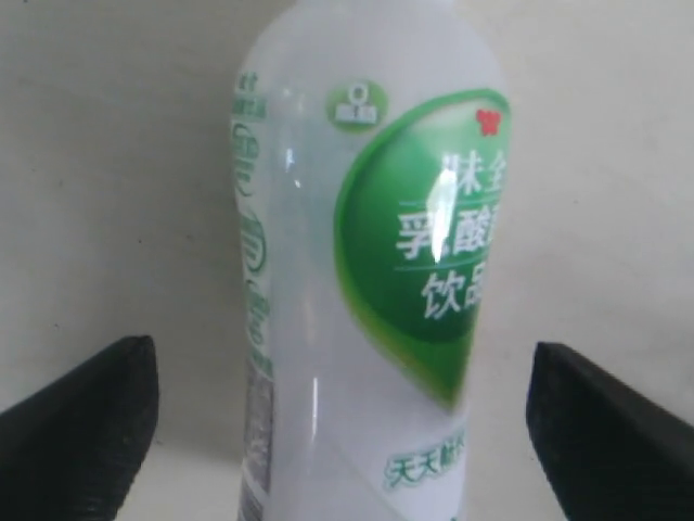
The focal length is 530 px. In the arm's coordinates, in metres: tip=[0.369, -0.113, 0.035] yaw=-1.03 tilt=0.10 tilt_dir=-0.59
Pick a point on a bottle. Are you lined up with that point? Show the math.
Bottle: pixel (358, 272)
Spot straight below the gripper: (352, 378)
Offset right in the picture ≈ 0.000 m
Offset up in the picture ≈ 0.028 m
Picture right, in the arm's axes = (cos(yaw), sin(yaw)) = (cos(-1.03), sin(-1.03)) = (0.515, -0.857)
Picture up, in the arm's axes = (-sin(yaw), cos(yaw)) = (0.857, 0.515)
Move = offset right × picture right + offset up × picture up = 0.000 × (0.515, -0.857) + 0.028 × (0.857, 0.515) = (0.024, 0.014) m
Target = tip + move = (0.369, -0.113) + (0.024, 0.014) = (0.393, -0.099) m
Length of the move = √(0.024² + 0.014²) = 0.028 m
Lined up (within 0.02 m)? 0.028 ≥ 0.02, so no
